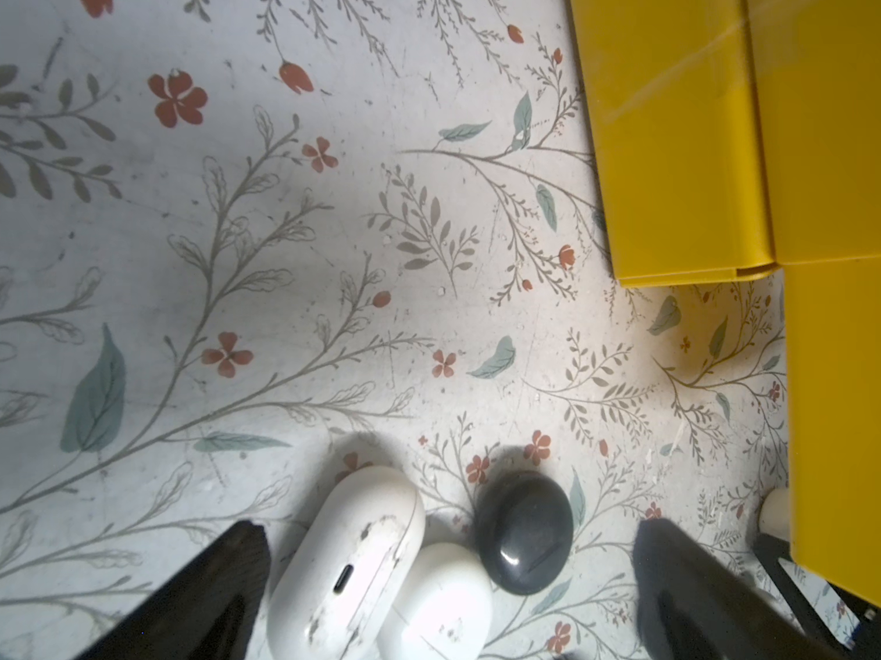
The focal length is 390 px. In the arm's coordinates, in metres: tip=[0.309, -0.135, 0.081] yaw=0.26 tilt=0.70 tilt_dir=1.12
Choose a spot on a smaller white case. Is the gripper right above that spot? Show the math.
Smaller white case: pixel (439, 604)
Where the gripper would land: (376, 473)
Offset right in the image ≈ 0.025 m
Offset up in the image ≈ -0.049 m
Image right, in the arm's axes = (cos(yaw), sin(yaw)) = (cos(0.26), sin(0.26)) = (0.966, 0.257)
Image up, in the arm's axes = (-sin(yaw), cos(yaw)) = (-0.257, 0.966)
Move = offset right × image right + offset up × image up = 0.025 × (0.966, 0.257) + (-0.049) × (-0.257, 0.966) = (0.037, -0.041) m
Target = tip + move = (0.309, -0.135) + (0.037, -0.041) = (0.346, -0.176) m
Distance to move = √(0.037² + (-0.041)²) = 0.055 m
Lined up (within 0.02 m)? 0.055 ≥ 0.02, so no
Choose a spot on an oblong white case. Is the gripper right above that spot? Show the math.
Oblong white case: pixel (348, 561)
Where the gripper would land: (376, 473)
Offset right in the image ≈ -0.012 m
Offset up in the image ≈ -0.024 m
Image right, in the arm's axes = (cos(yaw), sin(yaw)) = (cos(0.26), sin(0.26)) = (0.966, 0.257)
Image up, in the arm's axes = (-sin(yaw), cos(yaw)) = (-0.257, 0.966)
Move = offset right × image right + offset up × image up = -0.012 × (0.966, 0.257) + (-0.024) × (-0.257, 0.966) = (-0.005, -0.026) m
Target = tip + move = (0.309, -0.135) + (-0.005, -0.026) = (0.304, -0.161) m
Distance to move = √((-0.005)² + (-0.026)²) = 0.026 m
Lined up (within 0.02 m)? 0.026 ≥ 0.02, so no
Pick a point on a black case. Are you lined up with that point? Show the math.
Black case: pixel (523, 531)
Where the gripper would land: (376, 473)
Offset right in the image ≈ 0.065 m
Offset up in the image ≈ -0.032 m
Image right, in the arm's axes = (cos(yaw), sin(yaw)) = (cos(0.26), sin(0.26)) = (0.966, 0.257)
Image up, in the arm's axes = (-sin(yaw), cos(yaw)) = (-0.257, 0.966)
Move = offset right × image right + offset up × image up = 0.065 × (0.966, 0.257) + (-0.032) × (-0.257, 0.966) = (0.071, -0.014) m
Target = tip + move = (0.309, -0.135) + (0.071, -0.014) = (0.380, -0.149) m
Distance to move = √(0.071² + (-0.014)²) = 0.072 m
Lined up (within 0.02 m)? 0.072 ≥ 0.02, so no
